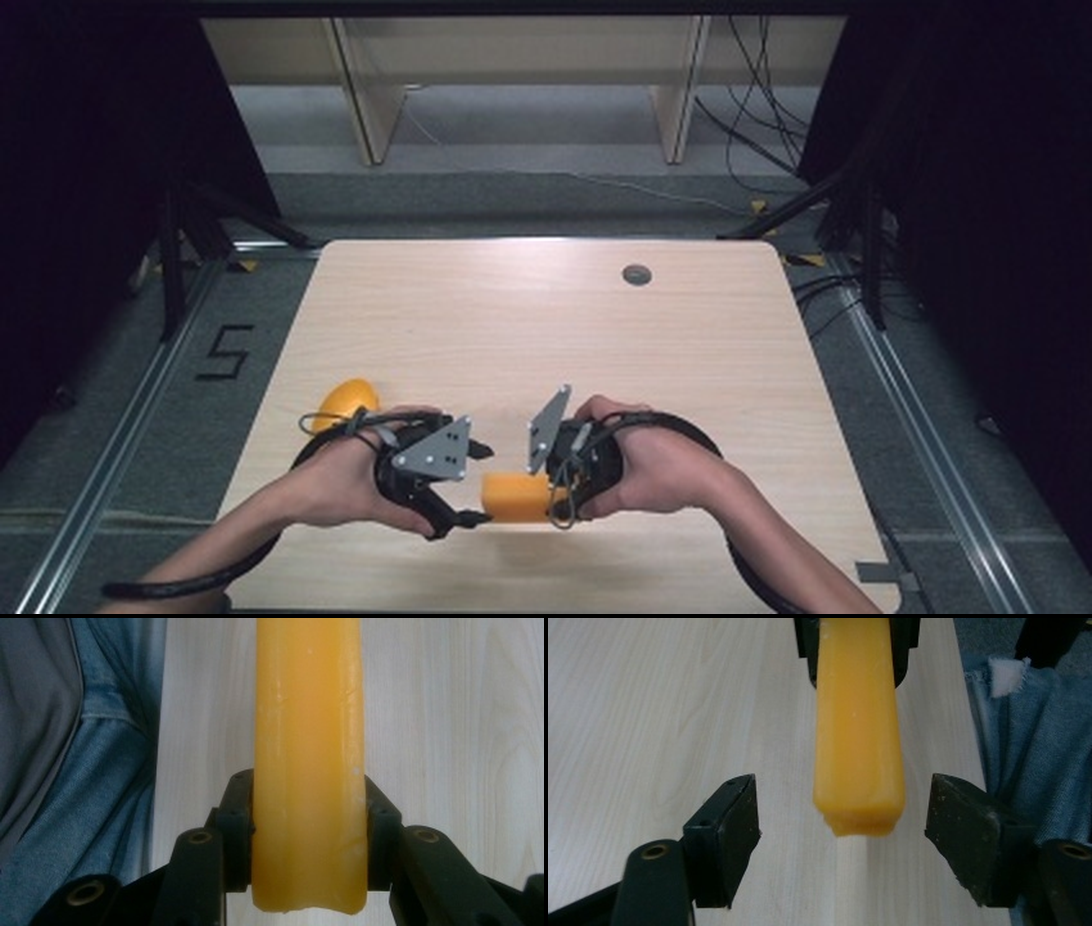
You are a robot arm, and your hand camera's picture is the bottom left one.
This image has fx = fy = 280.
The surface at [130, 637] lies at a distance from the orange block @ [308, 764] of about 19.2 cm.
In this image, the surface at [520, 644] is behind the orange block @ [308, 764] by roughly 12.0 cm.
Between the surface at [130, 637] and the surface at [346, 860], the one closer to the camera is the surface at [346, 860].
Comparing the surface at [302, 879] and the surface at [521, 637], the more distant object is the surface at [521, 637].
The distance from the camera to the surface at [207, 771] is 20.1 cm.
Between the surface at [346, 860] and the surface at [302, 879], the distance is 1.3 cm.
